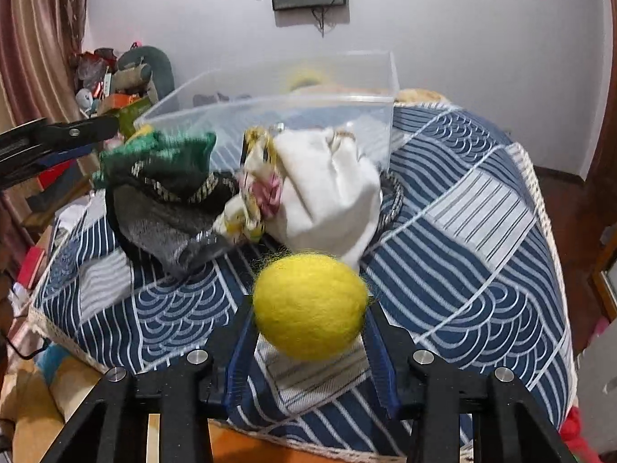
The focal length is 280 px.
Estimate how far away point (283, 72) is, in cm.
32.1
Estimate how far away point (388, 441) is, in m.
0.107
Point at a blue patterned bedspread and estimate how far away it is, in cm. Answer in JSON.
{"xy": [464, 270], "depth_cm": 16.0}
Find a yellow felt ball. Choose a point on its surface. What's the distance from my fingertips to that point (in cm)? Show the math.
Where the fingertips would meet: at (309, 314), depth ≈ 12.9 cm
Yellow felt ball: at (309, 300), depth ≈ 9.8 cm
Ahead = object depth - fingertip depth = 9.8 - 12.9 = -3.1 cm
Right of the fingertips ≈ 0.0 cm
Down from the fingertips ≈ -1.4 cm
Distance = √(ahead² + right² + down²) = √((-3.1)² + 0.0² + (-1.4)²) = 3.4 cm
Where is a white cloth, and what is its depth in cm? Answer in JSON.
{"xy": [329, 211], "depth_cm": 15.4}
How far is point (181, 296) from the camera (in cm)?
18.5
